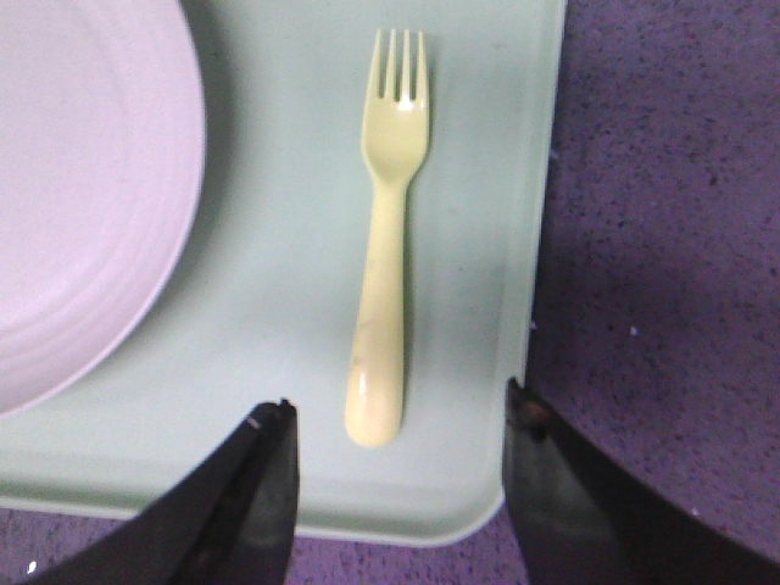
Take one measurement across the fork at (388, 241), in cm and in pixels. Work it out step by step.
Real span ≈ 14.3 cm
Edge pixels: (376, 447), (398, 79)
Span in pixels = √((398 − 376)² + (447 − 79)²) = 369 px
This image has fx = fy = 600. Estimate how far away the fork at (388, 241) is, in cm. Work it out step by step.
Depth = focal length × real span ÷ span in pixels = 600 × 14.3 ÷ 369 = 23.3 cm
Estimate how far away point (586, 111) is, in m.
0.236
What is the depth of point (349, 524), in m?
0.234
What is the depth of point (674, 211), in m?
0.237
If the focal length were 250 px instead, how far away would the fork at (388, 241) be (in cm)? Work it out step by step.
Depth = focal length × real span ÷ span in pixels = 250 × 14.3 ÷ 369 = 9.7 cm
